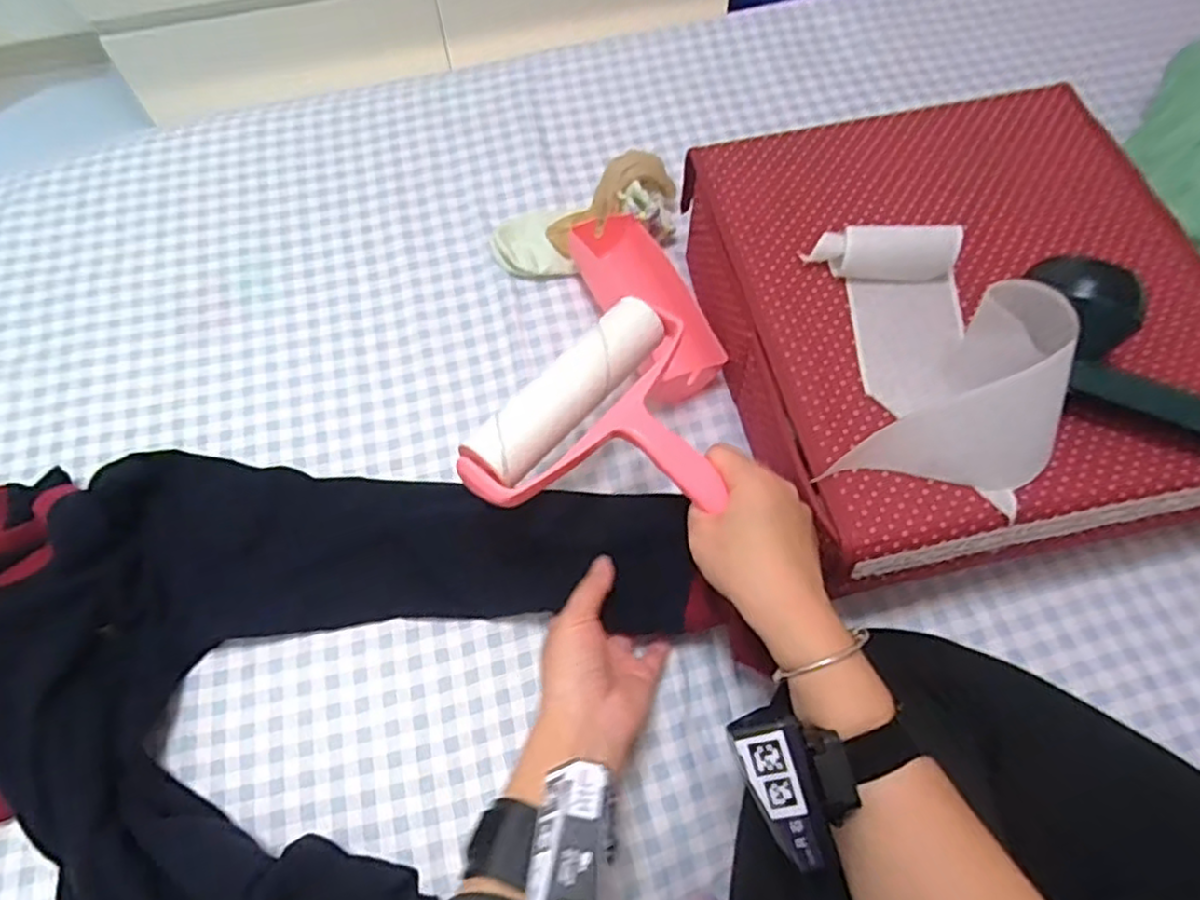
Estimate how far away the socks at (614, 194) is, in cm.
63.6
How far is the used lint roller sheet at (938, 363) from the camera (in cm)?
43.5
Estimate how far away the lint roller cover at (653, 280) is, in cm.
59.4
